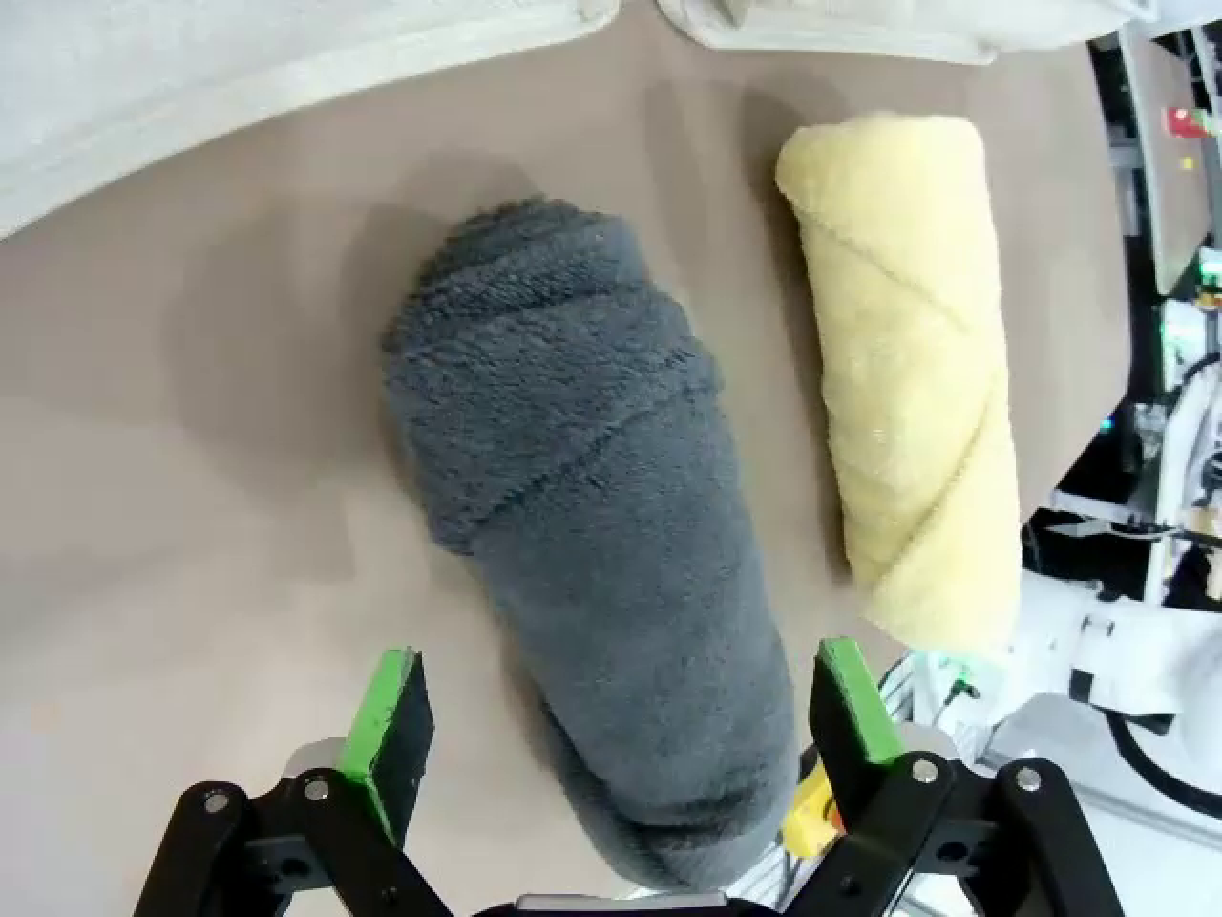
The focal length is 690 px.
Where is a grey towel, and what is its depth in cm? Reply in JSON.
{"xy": [571, 535], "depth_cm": 14.8}
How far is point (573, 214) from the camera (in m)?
0.15
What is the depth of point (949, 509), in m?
0.24
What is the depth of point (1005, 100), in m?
0.37
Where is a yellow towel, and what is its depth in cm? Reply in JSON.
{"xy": [907, 365], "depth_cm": 23.0}
